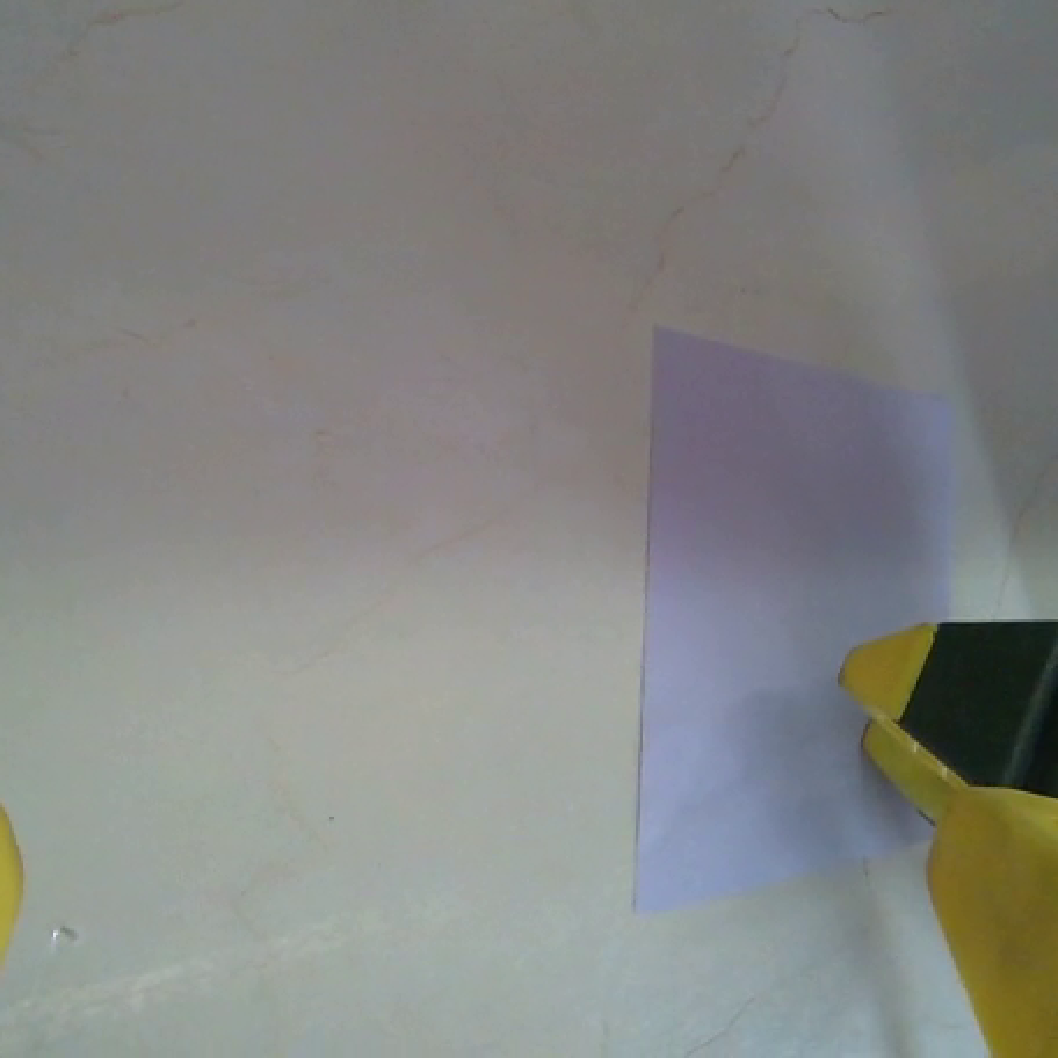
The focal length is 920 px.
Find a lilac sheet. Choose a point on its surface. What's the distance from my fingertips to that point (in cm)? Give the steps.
Where the fingertips would meet: at (471, 839), depth ≈ 9.4 cm
Lilac sheet: at (780, 548), depth ≈ 34.6 cm
Forward = object depth - fingertip depth = 34.6 - 9.4 = 25.2 cm
Right of the fingertips ≈ 12.2 cm
Down from the fingertips ≈ -1.6 cm
Distance = √(forward² + right² + down²) = √(25.2² + 12.2² + (-1.6)²) = 28.0 cm
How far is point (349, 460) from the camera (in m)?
0.243
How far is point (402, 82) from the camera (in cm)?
25.5
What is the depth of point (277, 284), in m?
0.233
